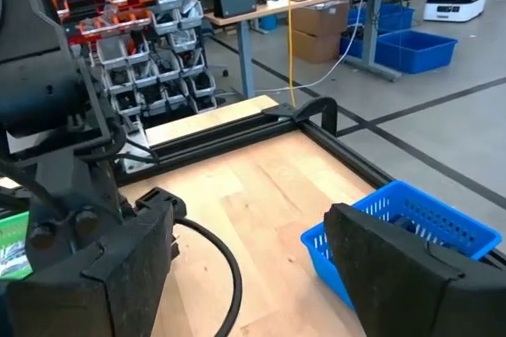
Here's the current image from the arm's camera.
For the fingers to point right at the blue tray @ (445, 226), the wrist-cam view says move down.
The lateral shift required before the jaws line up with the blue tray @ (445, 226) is 23.6 cm to the right.
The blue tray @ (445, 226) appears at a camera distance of 34.5 cm.
